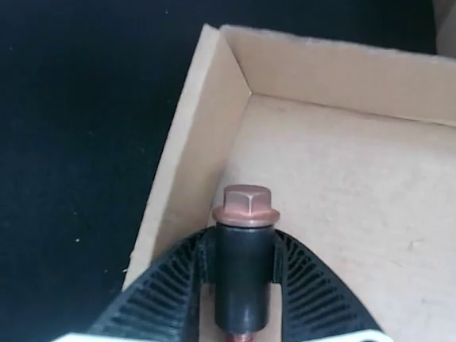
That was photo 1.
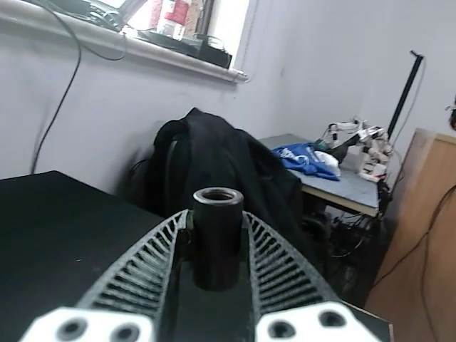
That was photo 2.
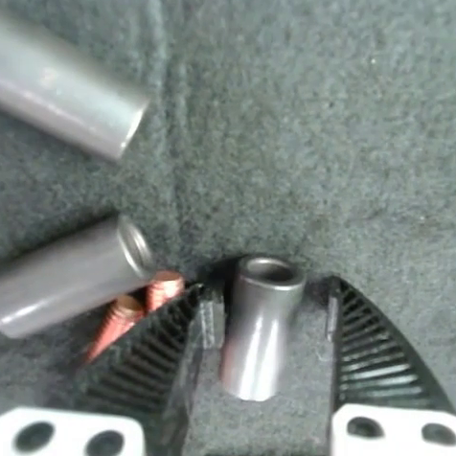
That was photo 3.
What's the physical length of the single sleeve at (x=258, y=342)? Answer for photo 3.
0.041 meters
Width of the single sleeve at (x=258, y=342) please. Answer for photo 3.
0.017 meters
